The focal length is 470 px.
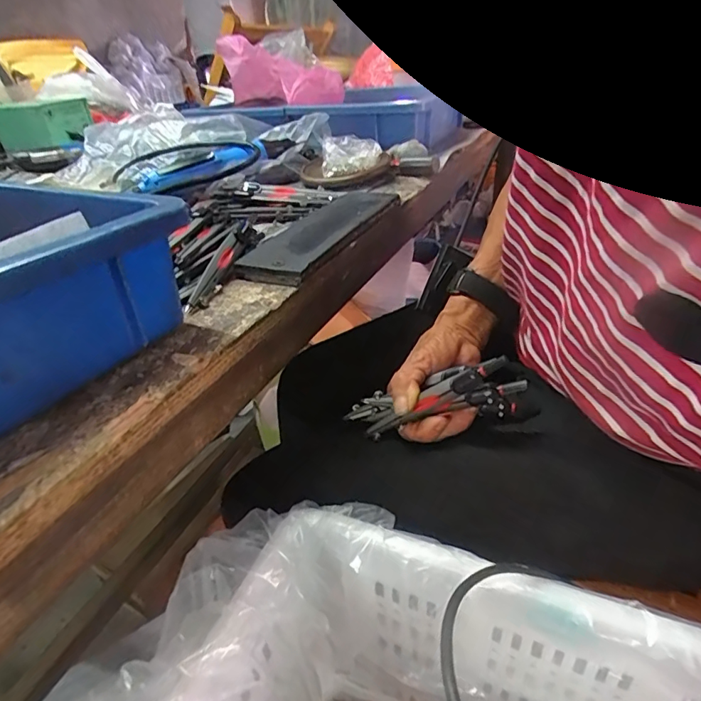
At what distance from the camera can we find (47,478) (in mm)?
190

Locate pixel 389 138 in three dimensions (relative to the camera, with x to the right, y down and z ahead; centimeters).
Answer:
(5.5, -29.3, 64.5)

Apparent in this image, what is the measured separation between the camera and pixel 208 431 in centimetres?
27.1

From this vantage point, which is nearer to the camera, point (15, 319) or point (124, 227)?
point (15, 319)

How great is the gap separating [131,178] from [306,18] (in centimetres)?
140.8

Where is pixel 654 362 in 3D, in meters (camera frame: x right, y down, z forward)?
(0.145, 0.006, 0.223)

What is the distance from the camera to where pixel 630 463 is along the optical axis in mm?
307

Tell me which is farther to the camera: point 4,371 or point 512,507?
point 512,507

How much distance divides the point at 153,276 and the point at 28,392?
81 mm

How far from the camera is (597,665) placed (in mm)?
282

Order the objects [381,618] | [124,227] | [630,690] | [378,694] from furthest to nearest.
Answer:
[378,694] → [381,618] → [630,690] → [124,227]

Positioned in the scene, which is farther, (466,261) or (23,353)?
(466,261)

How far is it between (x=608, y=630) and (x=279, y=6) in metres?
1.95

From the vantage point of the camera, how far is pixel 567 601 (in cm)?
27.0

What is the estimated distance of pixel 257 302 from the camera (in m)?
0.32

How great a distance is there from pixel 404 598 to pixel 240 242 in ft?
0.96

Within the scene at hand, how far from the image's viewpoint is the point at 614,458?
310 millimetres

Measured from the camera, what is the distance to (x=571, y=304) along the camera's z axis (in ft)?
0.90

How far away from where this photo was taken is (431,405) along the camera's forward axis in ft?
1.13

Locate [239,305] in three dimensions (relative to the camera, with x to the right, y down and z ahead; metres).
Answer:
(-0.075, -0.031, 0.317)

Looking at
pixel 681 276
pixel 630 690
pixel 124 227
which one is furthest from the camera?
pixel 630 690

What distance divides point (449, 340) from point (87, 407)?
26.4cm

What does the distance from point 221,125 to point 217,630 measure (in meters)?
0.61
